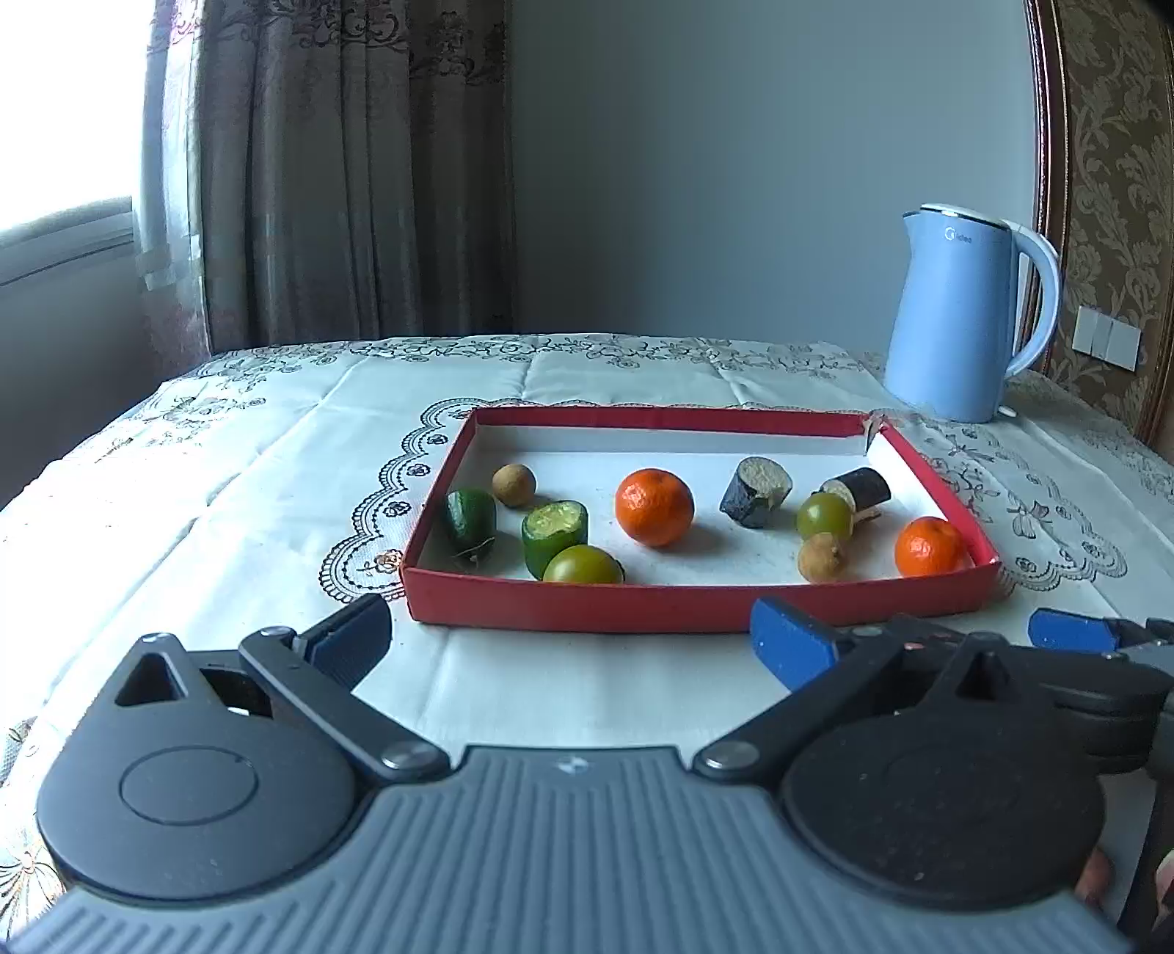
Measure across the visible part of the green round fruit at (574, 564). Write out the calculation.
Actual span ≈ 3.2 cm
Edge pixels: (549, 564), (620, 564)
Span in pixels = 620 - 549 = 71 px
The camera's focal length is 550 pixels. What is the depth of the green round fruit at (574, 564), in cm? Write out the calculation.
Distance = focal length × actual span / span in pixels = 550 × 3.2 / 71 = 24.8 cm
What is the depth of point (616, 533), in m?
0.31
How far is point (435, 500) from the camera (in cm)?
29.6
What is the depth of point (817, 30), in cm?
82.8
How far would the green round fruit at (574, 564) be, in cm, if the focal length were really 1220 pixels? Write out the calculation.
Distance = focal length × actual span / span in pixels = 1220 × 3.2 / 71 = 55.0 cm
